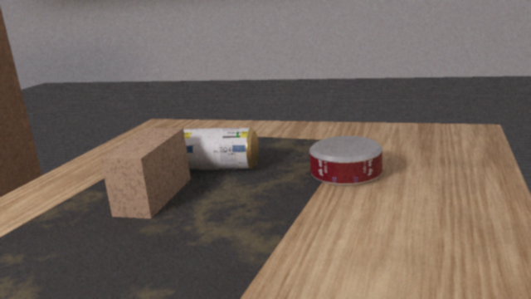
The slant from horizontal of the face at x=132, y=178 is 90°.
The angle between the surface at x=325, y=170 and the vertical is 0°.
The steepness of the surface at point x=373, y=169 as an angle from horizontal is 90°.
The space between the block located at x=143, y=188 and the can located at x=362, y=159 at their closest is 0.149 m.
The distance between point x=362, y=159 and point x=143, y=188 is 0.236 m.
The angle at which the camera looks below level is 19°.
